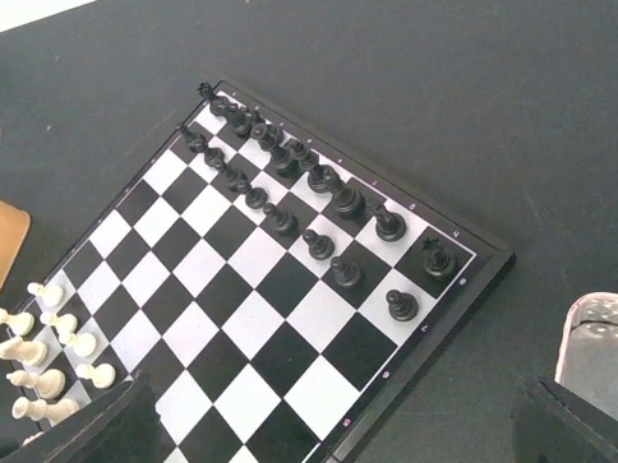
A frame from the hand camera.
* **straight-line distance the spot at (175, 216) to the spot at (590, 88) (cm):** 28.7
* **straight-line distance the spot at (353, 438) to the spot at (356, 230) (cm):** 11.6
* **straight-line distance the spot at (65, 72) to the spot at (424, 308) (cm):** 50.6
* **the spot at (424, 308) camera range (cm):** 26.3
